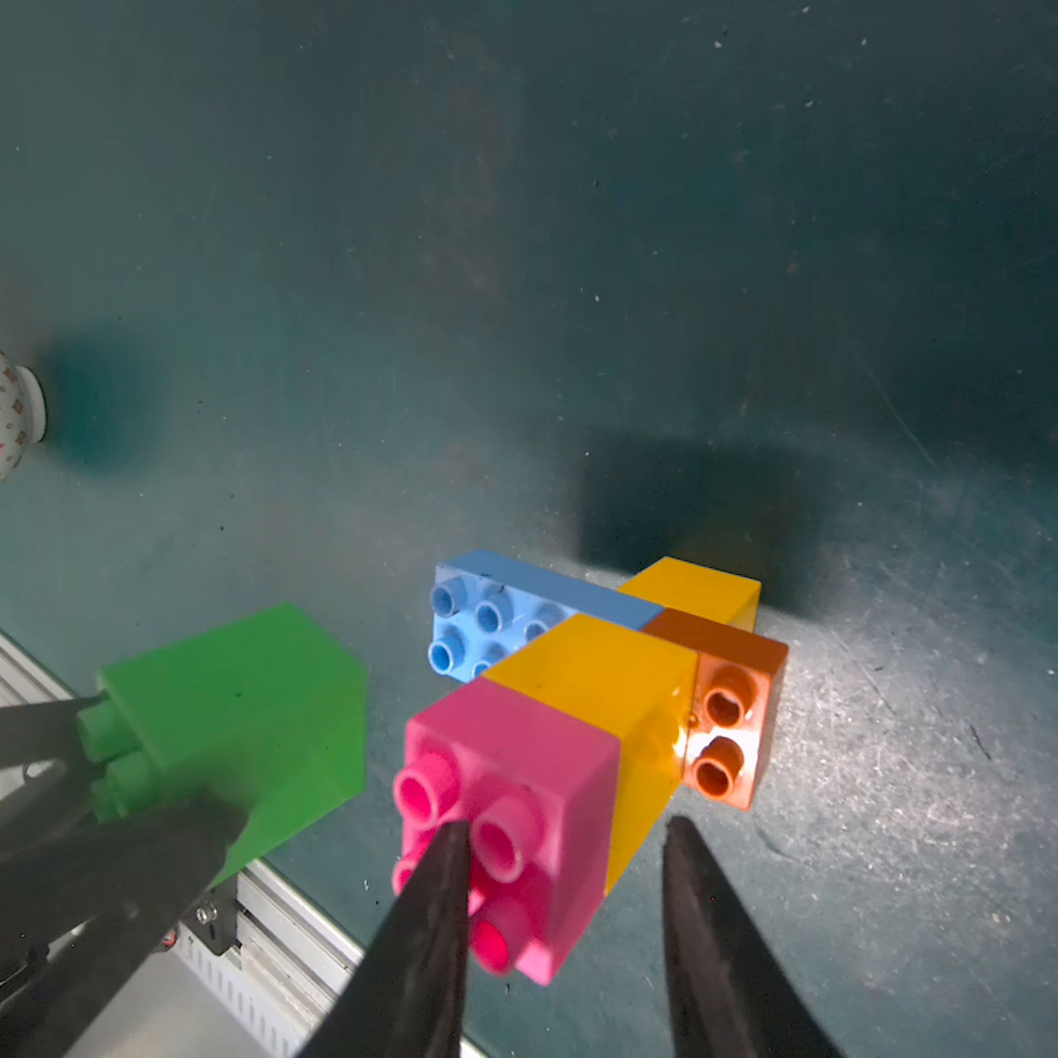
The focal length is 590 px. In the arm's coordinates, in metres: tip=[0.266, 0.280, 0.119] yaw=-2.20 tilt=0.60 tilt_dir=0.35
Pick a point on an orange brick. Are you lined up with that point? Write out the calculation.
Orange brick: pixel (741, 659)
Spot straight below the gripper: (554, 858)
Offset right in the picture ≈ 0.017 m
Offset up in the picture ≈ 0.019 m
Picture right, in the arm's axes = (cos(yaw), sin(yaw)) = (cos(-2.20), sin(-2.20)) = (-0.589, -0.808)
Picture up, in the arm's axes = (-sin(yaw), cos(yaw)) = (0.808, -0.589)
Move = offset right × picture right + offset up × picture up = 0.017 × (-0.589, -0.808) + 0.019 × (0.808, -0.589) = (0.005, -0.025) m
Target = tip + move = (0.266, 0.280) + (0.005, -0.025) = (0.271, 0.255) m
Length of the move = √(0.005² + (-0.025)²) = 0.025 m
Lined up (within 0.02 m)? 0.025 ≥ 0.02, so no
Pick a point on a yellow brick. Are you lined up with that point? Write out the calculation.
Yellow brick: pixel (681, 585)
Spot straight below the gripper: (554, 858)
Offset right in the picture ≈ -0.006 m, after correcting for the viewing angle (in raw pixels, the point is right of the landing spot)
Offset up in the picture ≈ 0.022 m
Picture right, in the arm's axes = (cos(yaw), sin(yaw)) = (cos(-2.20), sin(-2.20)) = (-0.589, -0.808)
Picture up, in the arm's axes = (-sin(yaw), cos(yaw)) = (0.808, -0.589)
Move = offset right × picture right + offset up × picture up = -0.006 × (-0.589, -0.808) + 0.022 × (0.808, -0.589) = (0.021, -0.008) m
Target = tip + move = (0.266, 0.280) + (0.021, -0.008) = (0.287, 0.272) m
Length of the move = √(0.021² + (-0.008)²) = 0.022 m
Lined up (within 0.02 m)? 0.022 ≥ 0.02, so no
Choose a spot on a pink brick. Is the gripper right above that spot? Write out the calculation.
Pink brick: pixel (517, 769)
Spot straight below the gripper: (554, 858)
Offset right in the picture ≈ -0.002 m
Offset up in the picture ≈ 0.017 m
Picture right, in the arm's axes = (cos(yaw), sin(yaw)) = (cos(-2.20), sin(-2.20)) = (-0.589, -0.808)
Picture up, in the arm's axes = (-sin(yaw), cos(yaw)) = (0.808, -0.589)
Move = offset right × picture right + offset up × picture up = -0.002 × (-0.589, -0.808) + 0.017 × (0.808, -0.589) = (0.015, -0.008) m
Target = tip + move = (0.266, 0.280) + (0.015, -0.008) = (0.281, 0.272) m
Length of the move = √(0.015² + (-0.008)²) = 0.017 m
Lined up (within 0.02 m)? 0.017 < 0.02, so yes
